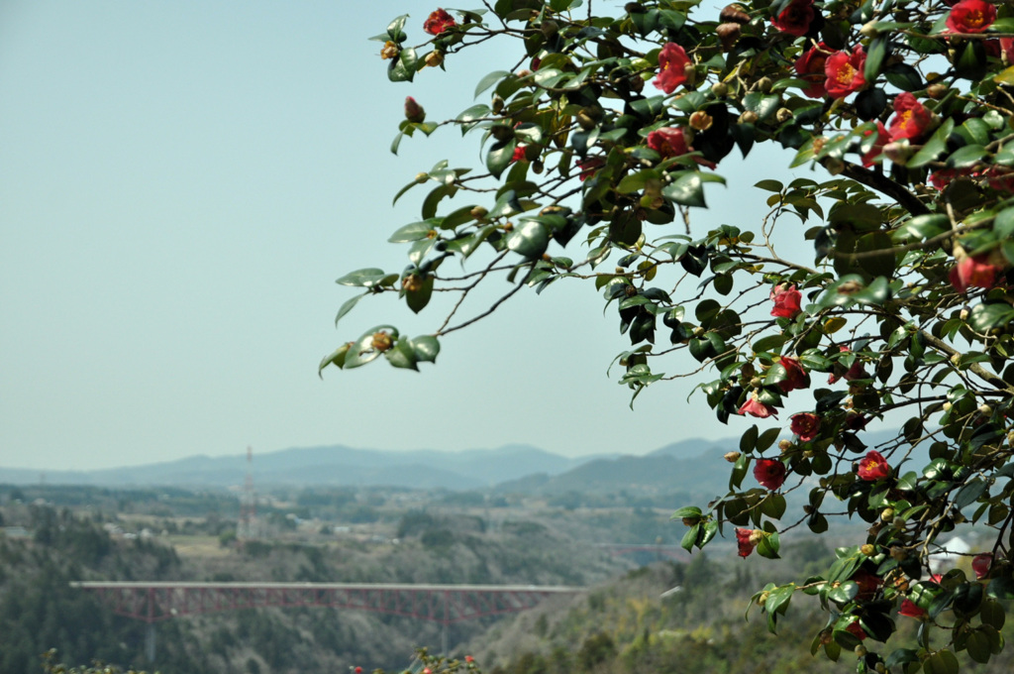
Depth of the pink camellia flower at pixel (673, 144) from the viewer?
4.3 feet.
Tell me the distance from the viewpoint to the spot at (800, 372).
4.4 feet.
Depth of the green leaf at pixel (690, 187) from the viewer?
4.2 feet.
Is the spot at (517, 105) out past 3 feet from the camera?
Yes.
Give me the depth of the spot at (925, 128).
4.3 feet.
How far is the spot at (553, 41) from where the picture was taken?
4.4 feet.
Now find how far the green leaf at pixel (690, 187) is from the spot at (553, 41).
0.7 feet.
